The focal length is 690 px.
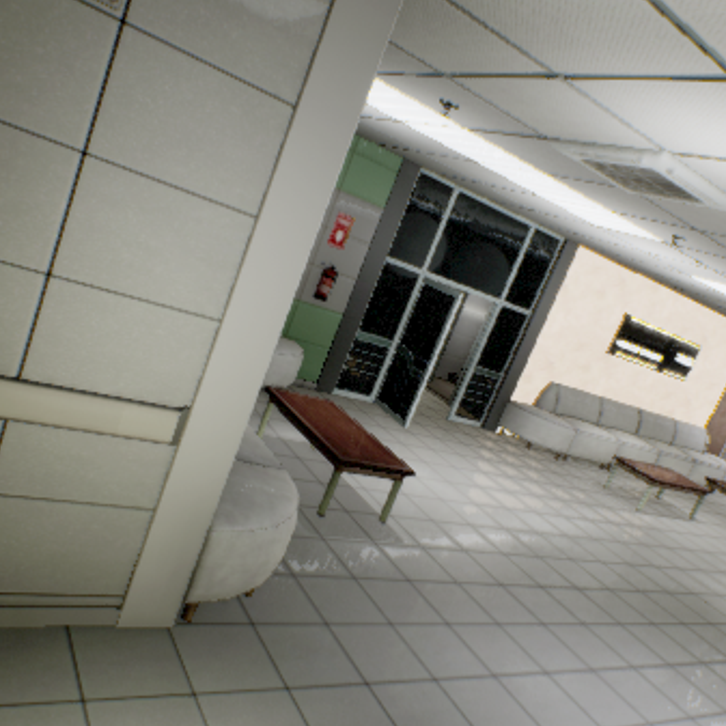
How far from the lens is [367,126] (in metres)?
7.54

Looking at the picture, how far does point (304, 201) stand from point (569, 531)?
19.6ft

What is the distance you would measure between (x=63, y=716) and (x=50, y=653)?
14.6 inches

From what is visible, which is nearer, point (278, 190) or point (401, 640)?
point (278, 190)

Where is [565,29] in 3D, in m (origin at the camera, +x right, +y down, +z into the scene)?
(0.84, -1.38, 2.92)

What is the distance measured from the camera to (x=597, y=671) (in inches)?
190

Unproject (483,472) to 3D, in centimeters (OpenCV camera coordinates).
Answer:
(153, 141, 876)

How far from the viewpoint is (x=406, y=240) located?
9493mm

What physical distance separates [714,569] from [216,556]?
7.35m

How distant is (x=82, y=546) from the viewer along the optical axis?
3156 mm

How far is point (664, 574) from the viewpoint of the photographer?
759cm

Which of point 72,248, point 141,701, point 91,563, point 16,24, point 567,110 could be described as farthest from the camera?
point 567,110

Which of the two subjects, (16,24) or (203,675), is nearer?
(16,24)

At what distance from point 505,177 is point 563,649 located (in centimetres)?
471

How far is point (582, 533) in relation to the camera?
7894 millimetres

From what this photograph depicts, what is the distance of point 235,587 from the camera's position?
3679 millimetres

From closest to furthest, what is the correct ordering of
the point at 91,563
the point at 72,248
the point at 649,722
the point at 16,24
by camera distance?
1. the point at 16,24
2. the point at 72,248
3. the point at 91,563
4. the point at 649,722

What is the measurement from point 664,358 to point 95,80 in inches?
487

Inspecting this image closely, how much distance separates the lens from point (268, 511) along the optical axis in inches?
149

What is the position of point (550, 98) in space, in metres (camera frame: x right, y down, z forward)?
(1.05, -1.49, 3.94)

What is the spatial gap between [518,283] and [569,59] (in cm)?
767

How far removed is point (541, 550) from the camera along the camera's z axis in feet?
22.3
